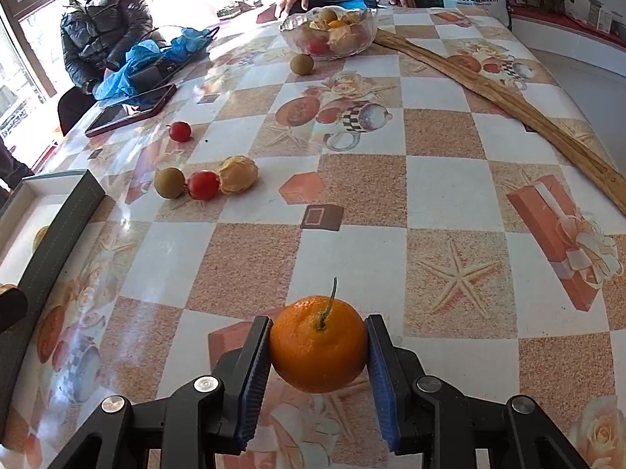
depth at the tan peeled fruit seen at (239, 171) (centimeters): 21.1
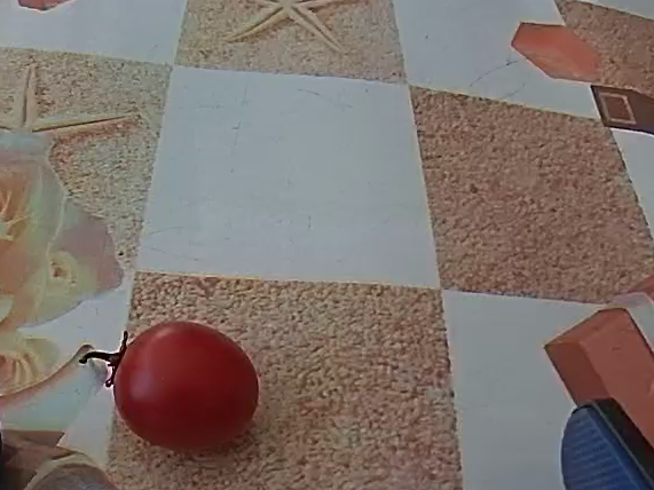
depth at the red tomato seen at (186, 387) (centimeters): 10.7
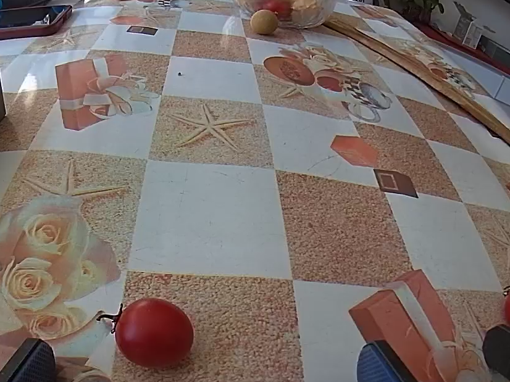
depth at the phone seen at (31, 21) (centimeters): 29.1
